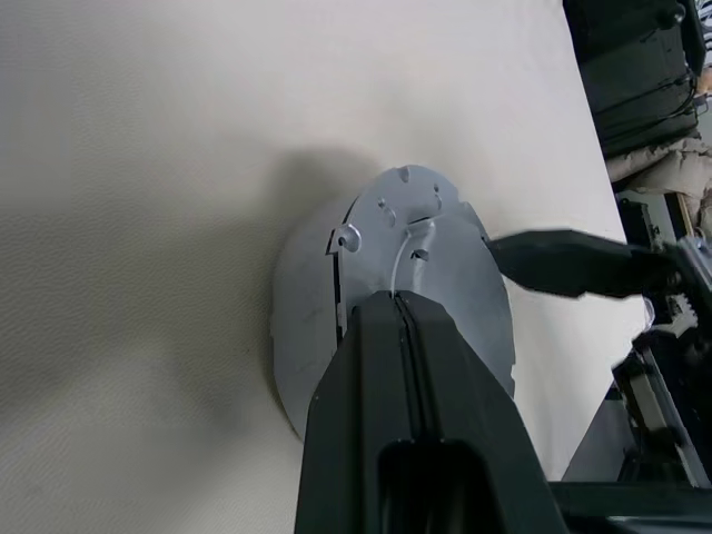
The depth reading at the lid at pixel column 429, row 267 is 121 millimeters.
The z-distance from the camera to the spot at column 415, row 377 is 66 millimeters.
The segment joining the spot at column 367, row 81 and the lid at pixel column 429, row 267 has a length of 94 millimeters.
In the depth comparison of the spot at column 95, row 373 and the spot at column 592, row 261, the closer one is the spot at column 95, row 373.
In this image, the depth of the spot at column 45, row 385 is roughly 84 millimeters.
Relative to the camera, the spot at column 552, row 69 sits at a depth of 397 millimeters.
